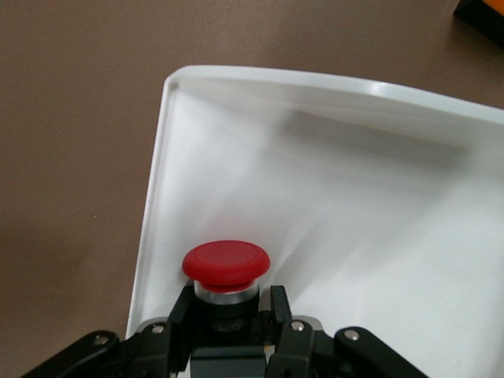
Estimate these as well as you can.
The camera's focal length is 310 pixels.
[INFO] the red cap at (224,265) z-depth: 5.0 in
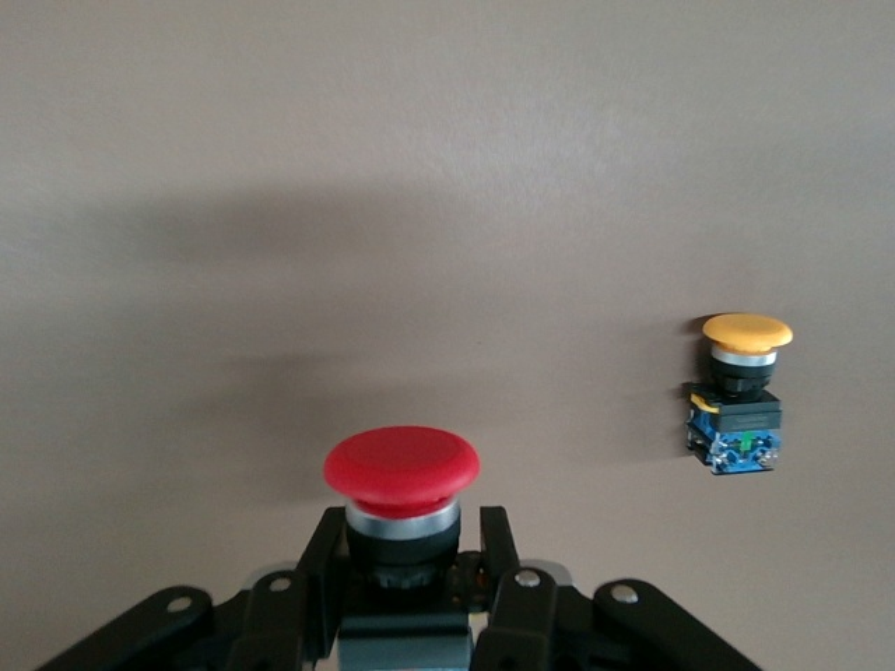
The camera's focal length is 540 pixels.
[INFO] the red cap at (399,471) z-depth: 5.0 in
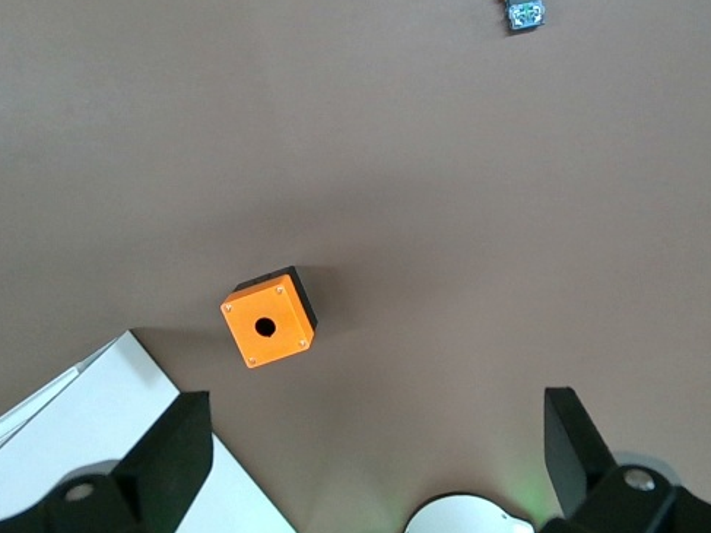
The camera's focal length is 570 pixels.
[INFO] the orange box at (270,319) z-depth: 23.7 in
